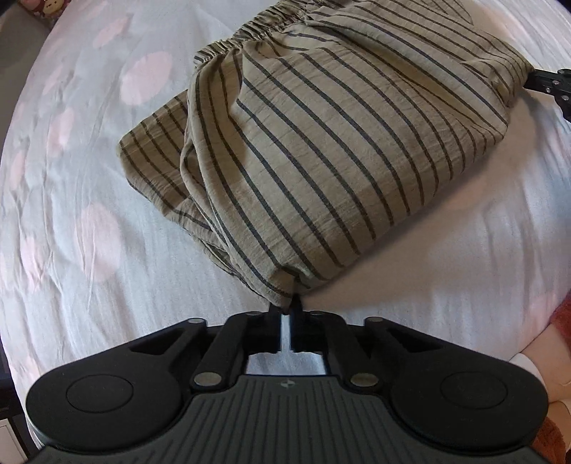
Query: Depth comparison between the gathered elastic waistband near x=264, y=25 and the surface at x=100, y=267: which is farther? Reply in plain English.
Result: Farther: the surface at x=100, y=267
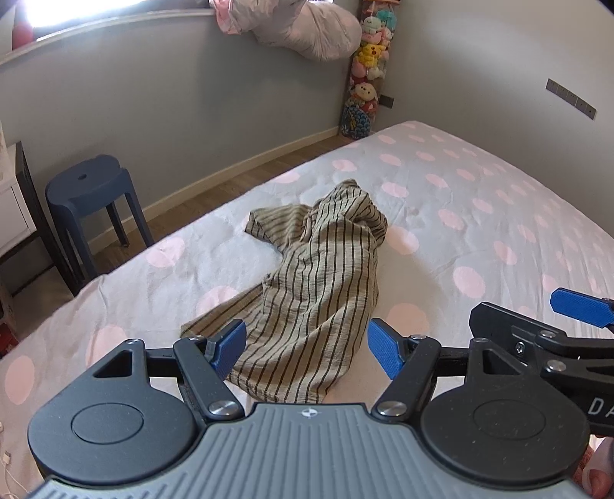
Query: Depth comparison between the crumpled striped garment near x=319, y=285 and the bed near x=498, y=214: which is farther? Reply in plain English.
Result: Farther: the bed
